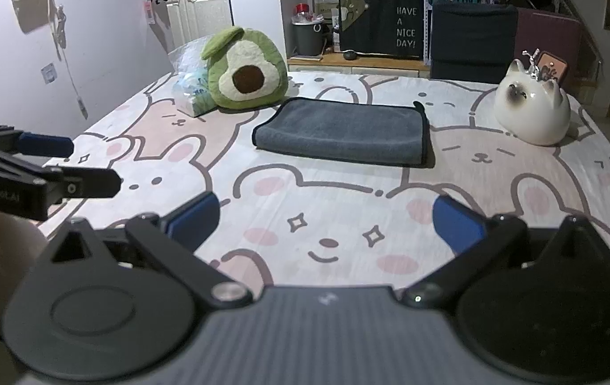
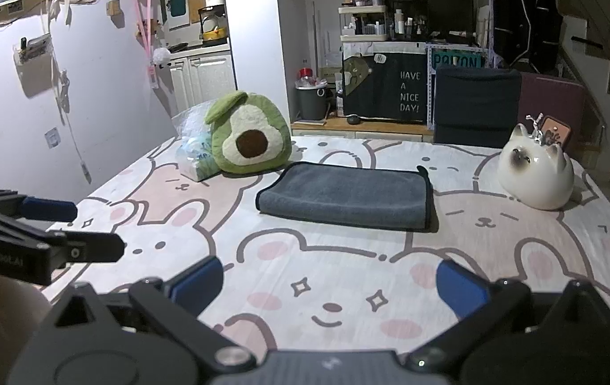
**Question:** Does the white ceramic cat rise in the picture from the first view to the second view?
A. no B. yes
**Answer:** A. no

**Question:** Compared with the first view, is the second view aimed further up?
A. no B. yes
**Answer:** B. yes

